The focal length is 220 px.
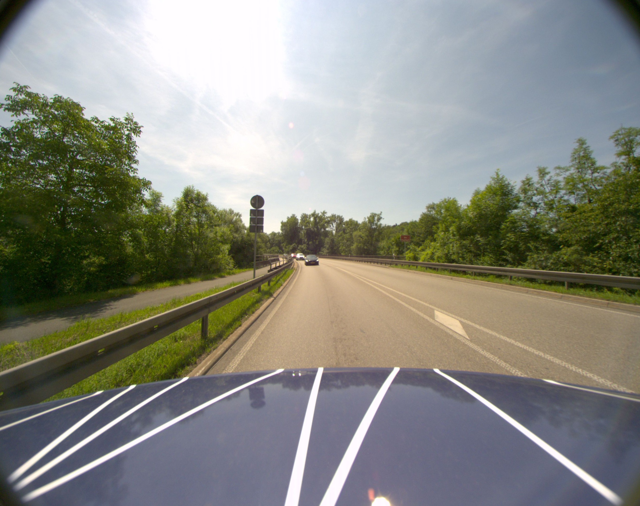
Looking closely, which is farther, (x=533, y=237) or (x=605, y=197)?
(x=533, y=237)

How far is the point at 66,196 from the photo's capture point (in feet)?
23.9

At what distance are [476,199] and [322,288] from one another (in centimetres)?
1244

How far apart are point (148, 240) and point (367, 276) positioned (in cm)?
1240

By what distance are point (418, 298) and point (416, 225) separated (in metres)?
40.5

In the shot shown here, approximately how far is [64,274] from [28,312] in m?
1.73

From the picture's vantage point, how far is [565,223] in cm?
965

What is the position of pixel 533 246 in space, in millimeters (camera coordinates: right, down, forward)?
(10126, -413, 10706)

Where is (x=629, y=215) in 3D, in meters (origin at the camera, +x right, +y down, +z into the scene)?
(10.64, -1.37, 7.76)

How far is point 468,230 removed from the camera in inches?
628

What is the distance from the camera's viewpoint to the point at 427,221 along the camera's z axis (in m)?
39.2

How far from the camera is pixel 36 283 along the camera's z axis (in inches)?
288

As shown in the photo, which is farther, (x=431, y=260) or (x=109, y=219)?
(x=431, y=260)

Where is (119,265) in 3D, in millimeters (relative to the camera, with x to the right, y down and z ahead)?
(-9214, 467, 10266)

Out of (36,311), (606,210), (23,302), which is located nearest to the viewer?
(36,311)

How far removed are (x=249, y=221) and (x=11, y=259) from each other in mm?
8564

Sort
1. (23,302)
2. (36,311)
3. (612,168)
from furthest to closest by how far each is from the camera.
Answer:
(612,168)
(23,302)
(36,311)

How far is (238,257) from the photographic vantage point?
1859 inches

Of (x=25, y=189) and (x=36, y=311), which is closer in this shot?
(x=36, y=311)

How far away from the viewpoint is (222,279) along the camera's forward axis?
44.2 feet

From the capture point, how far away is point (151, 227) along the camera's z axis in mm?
10201

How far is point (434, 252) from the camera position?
20.0 meters

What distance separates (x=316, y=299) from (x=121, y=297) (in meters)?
7.08
